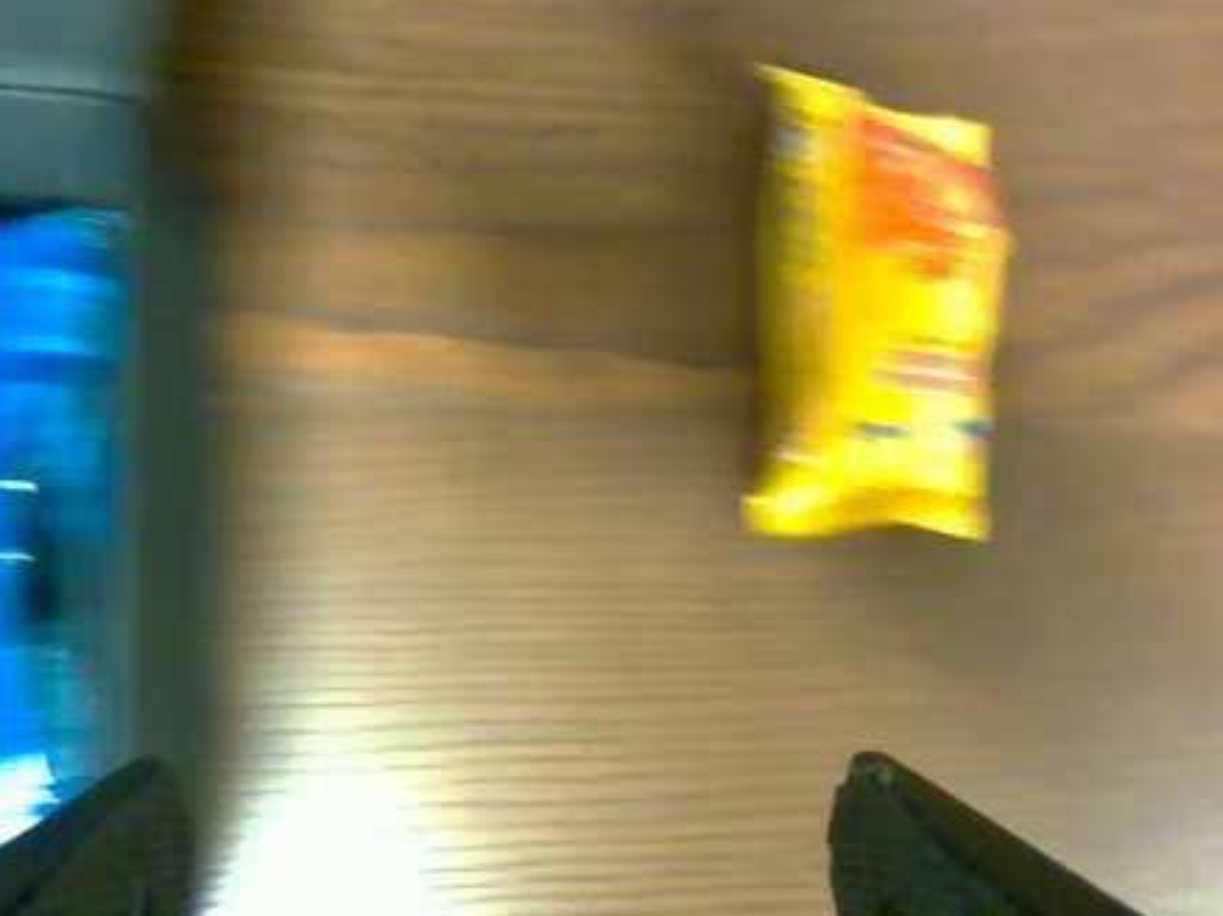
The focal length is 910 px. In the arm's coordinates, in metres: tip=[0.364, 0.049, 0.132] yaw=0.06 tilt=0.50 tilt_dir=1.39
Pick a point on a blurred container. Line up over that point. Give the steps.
Blurred container: at (182, 386)
Where the gripper would land: (428, 658)
Error right in the picture ≈ -0.064 m
Error up in the picture ≈ 0.069 m
Picture right, in the arm's axes = (cos(yaw), sin(yaw)) = (cos(0.06), sin(0.06)) = (0.998, 0.060)
Picture up, in the arm's axes = (-sin(yaw), cos(yaw)) = (-0.060, 0.998)
Move = error right · picture right + error up · picture up = -0.064 · (0.998, 0.060) + 0.069 · (-0.060, 0.998) = (-0.068, 0.065) m
Goal = tip + move = (0.364, 0.049) + (-0.068, 0.065) = (0.296, 0.114) m
Distance to move = √((-0.068)² + 0.065²) = 0.094 m
Already lined up (within 0.02 m)? 0.094 ≥ 0.02, so no
